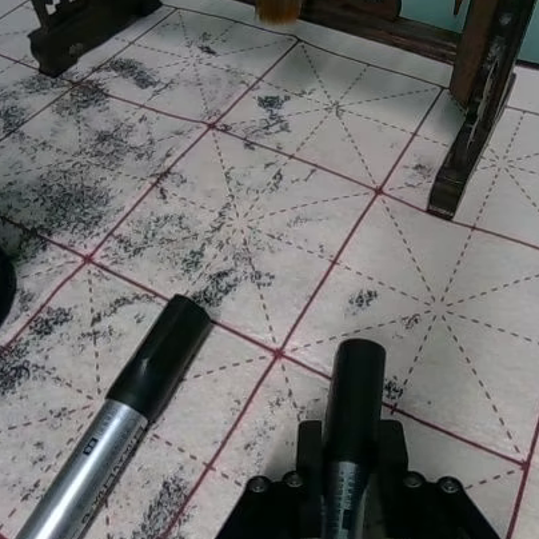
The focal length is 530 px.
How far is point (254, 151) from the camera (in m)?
0.279
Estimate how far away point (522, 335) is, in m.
0.214
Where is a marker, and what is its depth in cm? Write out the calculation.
Position in the image: (143, 390)
Edge pixels: (79, 440), (122, 468)
Size in the image = √((122 − 79)² + (468 − 440)²) = 51 px
Physical size ≈ 1.7 cm
Distance from the camera = focal length × physical size ÷ size in the image = 530 × 1.7 ÷ 51 = 17.7 cm
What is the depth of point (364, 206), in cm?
25.6
